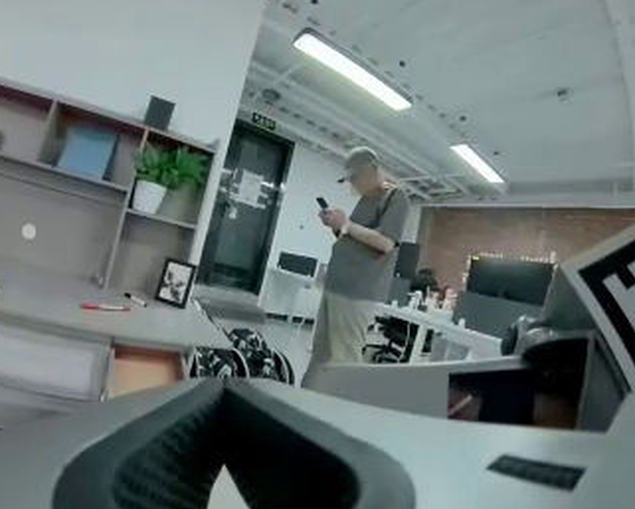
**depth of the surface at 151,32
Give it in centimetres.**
82.6 cm.

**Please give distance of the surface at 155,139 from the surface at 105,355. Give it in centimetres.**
69.3 cm.

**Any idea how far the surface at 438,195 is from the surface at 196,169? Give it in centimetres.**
515.1 cm.

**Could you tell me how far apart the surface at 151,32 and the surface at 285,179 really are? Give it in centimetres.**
341.6 cm.

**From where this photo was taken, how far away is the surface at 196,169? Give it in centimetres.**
91.0 cm.

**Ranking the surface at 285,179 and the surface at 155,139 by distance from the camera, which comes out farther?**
The surface at 285,179.

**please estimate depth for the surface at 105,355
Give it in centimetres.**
55.8 cm.

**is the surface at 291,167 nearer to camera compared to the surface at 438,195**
Yes.

